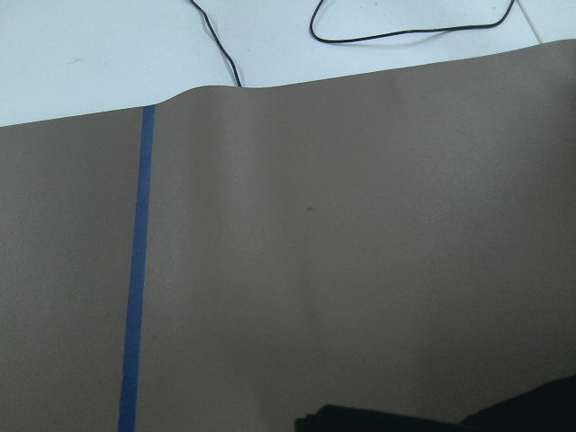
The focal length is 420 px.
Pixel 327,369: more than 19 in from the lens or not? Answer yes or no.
no
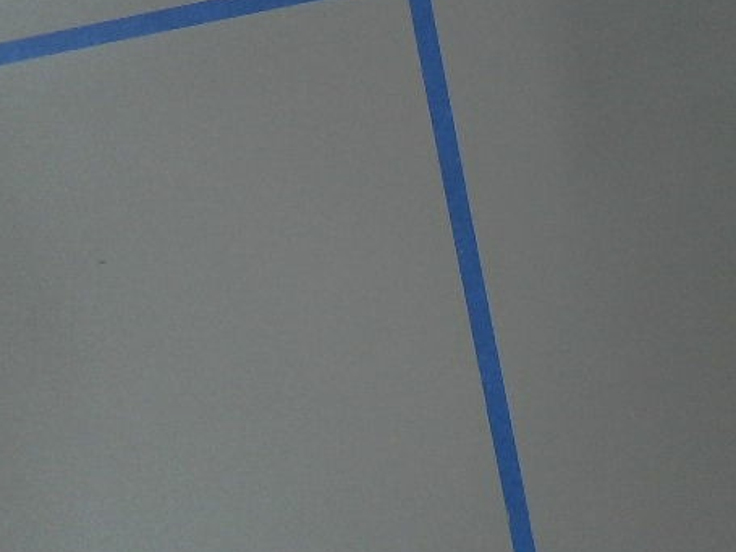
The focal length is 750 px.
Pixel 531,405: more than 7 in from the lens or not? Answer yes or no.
yes
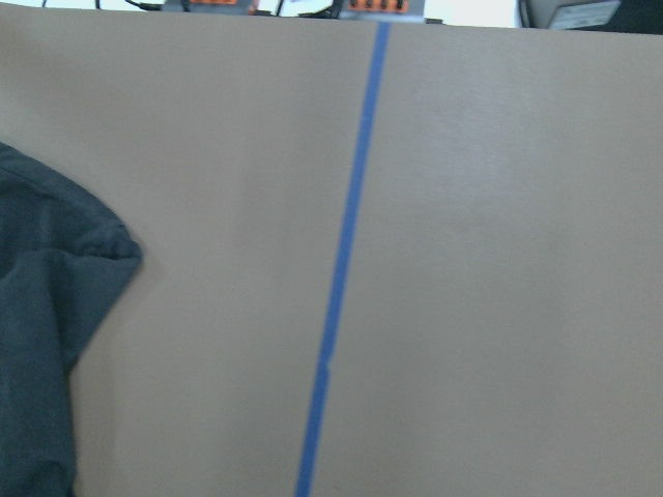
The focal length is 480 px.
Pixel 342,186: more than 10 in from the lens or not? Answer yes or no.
yes
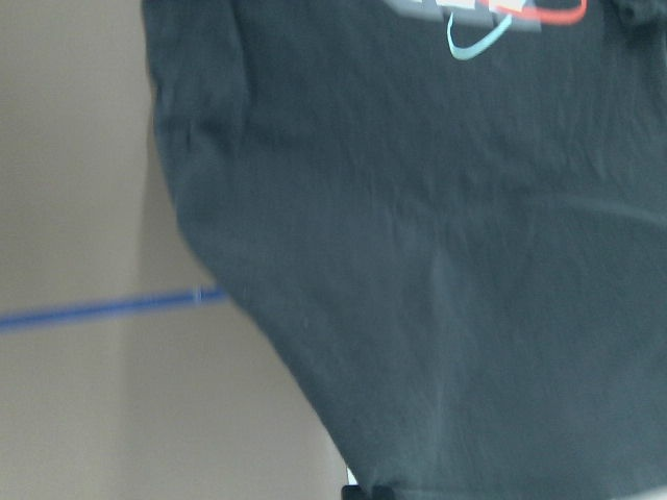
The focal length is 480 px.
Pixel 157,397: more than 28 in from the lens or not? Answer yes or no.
no
